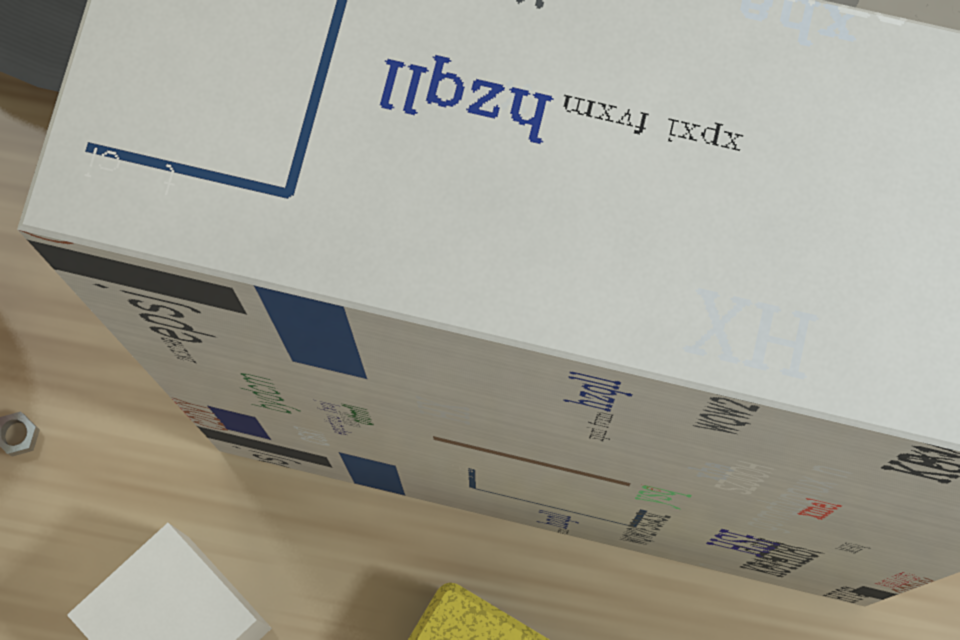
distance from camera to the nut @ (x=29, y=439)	0.464 m
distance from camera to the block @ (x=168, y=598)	0.429 m
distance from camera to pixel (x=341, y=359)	0.304 m
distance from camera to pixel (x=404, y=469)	0.417 m
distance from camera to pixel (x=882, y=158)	0.267 m
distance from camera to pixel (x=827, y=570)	0.411 m
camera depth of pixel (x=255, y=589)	0.461 m
